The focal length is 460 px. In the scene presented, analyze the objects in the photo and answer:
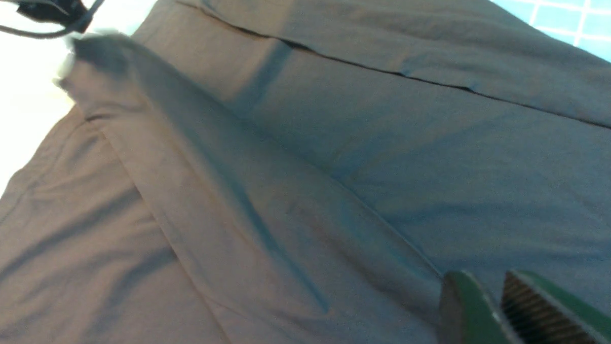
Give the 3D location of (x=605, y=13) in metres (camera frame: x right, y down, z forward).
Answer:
(0.324, -0.171, 0.491)

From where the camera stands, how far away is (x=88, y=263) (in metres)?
0.448

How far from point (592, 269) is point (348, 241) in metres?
0.196

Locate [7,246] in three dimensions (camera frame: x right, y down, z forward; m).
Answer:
(-0.318, 0.080, 0.502)

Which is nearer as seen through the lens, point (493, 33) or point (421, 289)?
point (421, 289)

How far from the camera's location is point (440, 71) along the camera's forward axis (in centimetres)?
48.0

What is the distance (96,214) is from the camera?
48.4 centimetres

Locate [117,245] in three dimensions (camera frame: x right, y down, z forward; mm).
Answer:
(-188, 74, 467)

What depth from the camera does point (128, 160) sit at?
52.5cm

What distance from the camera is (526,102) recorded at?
44.3 cm

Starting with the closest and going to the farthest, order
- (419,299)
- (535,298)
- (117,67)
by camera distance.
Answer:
(535,298) < (419,299) < (117,67)

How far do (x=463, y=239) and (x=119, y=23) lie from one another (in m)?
0.579

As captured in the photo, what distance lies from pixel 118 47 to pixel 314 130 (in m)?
0.295

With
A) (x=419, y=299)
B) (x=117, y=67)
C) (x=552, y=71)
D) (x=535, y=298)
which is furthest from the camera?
(x=117, y=67)

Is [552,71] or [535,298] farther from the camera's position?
[552,71]

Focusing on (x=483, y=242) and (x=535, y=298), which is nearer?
(x=535, y=298)

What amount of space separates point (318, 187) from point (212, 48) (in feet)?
0.914

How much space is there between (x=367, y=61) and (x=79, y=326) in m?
0.385

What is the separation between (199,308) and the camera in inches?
15.98

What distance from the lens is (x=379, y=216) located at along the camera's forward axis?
413 millimetres

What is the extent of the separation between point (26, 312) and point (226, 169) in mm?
225

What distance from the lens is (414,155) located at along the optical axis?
439 mm

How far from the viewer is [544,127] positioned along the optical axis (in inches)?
16.84
